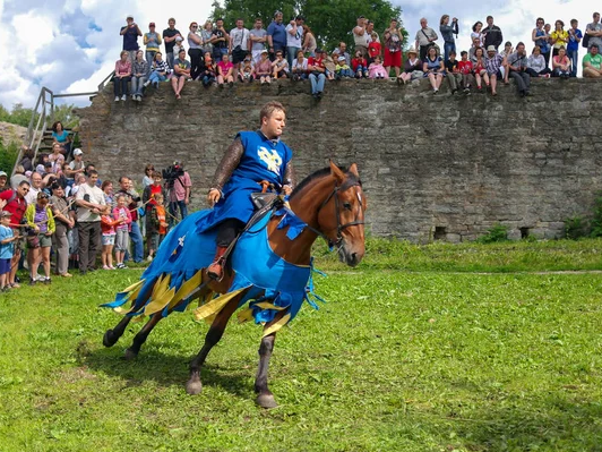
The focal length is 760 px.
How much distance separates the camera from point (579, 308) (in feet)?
34.0

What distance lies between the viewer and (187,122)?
19807 millimetres

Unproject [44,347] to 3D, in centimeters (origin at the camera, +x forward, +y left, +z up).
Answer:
(858, 289, -137)

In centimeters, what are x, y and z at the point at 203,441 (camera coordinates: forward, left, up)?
(555, 72, -157)

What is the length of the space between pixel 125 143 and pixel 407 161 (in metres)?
7.44

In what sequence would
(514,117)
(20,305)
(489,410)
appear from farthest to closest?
(514,117)
(20,305)
(489,410)

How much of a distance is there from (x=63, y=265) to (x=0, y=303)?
11.0ft

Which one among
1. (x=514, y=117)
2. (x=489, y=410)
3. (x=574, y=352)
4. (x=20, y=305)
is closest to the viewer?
(x=489, y=410)

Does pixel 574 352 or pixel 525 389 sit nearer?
pixel 525 389

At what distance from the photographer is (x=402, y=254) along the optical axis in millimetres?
17352

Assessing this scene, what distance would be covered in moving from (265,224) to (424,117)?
13.2 metres

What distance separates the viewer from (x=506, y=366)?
7391 millimetres

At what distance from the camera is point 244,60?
64.2ft

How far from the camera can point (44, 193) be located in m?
14.4

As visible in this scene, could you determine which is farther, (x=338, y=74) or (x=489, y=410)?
(x=338, y=74)

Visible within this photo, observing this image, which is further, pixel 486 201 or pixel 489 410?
pixel 486 201

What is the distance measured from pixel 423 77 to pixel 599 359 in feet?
42.0

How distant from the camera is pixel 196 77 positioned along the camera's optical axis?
1980 cm

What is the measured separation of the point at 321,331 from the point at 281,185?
7.93 feet

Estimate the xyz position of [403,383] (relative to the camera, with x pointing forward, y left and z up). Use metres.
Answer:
(6.89, -0.94, -1.44)

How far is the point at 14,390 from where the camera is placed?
690cm

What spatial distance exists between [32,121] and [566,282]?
14.1m

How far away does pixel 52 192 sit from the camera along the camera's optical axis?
15405 mm
